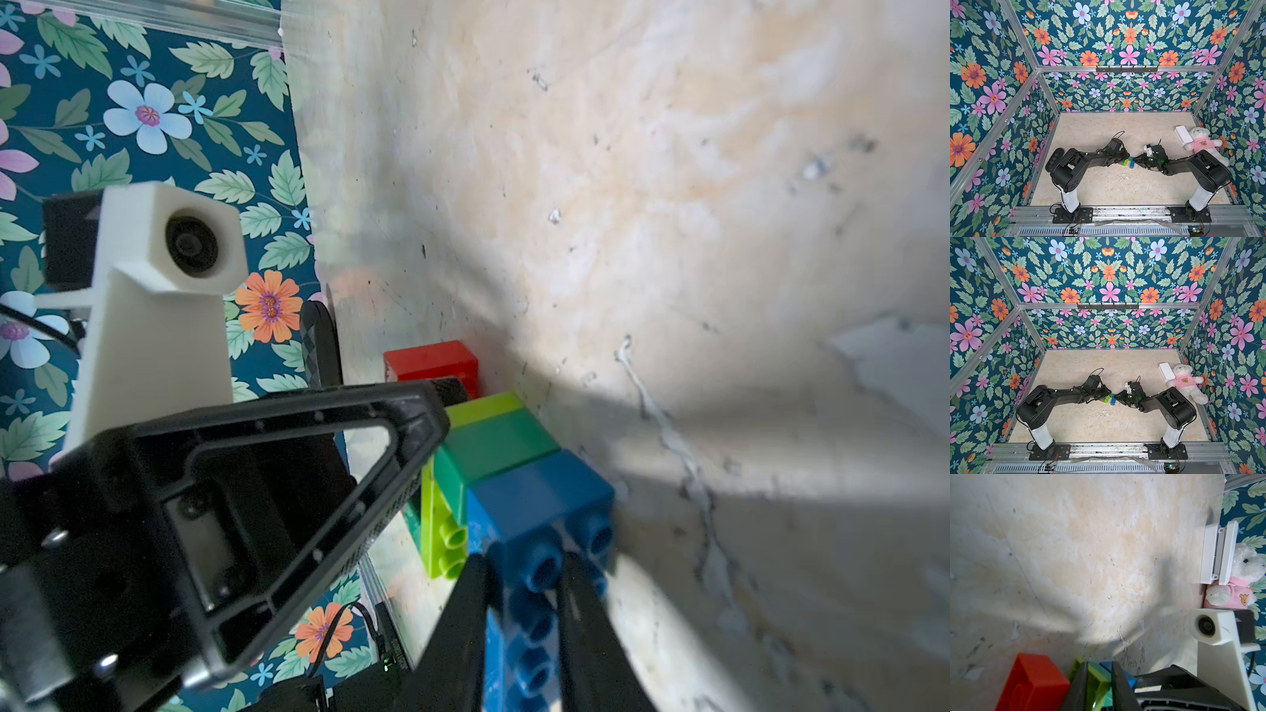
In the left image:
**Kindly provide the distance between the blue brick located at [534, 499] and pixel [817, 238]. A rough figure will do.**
That's roughly 7 centimetres.

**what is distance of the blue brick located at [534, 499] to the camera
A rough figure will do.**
9 centimetres.

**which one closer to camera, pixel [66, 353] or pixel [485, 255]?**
Pixel [485, 255], I think.

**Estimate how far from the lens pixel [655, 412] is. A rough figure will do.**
Roughly 8 centimetres.

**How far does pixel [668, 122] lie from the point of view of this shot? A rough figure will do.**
Its depth is about 6 centimetres.

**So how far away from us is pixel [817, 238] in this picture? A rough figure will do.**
Somewhere near 5 centimetres.

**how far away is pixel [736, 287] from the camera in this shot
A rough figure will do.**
6 centimetres.

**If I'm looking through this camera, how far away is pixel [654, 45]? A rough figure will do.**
Roughly 7 centimetres from the viewpoint.

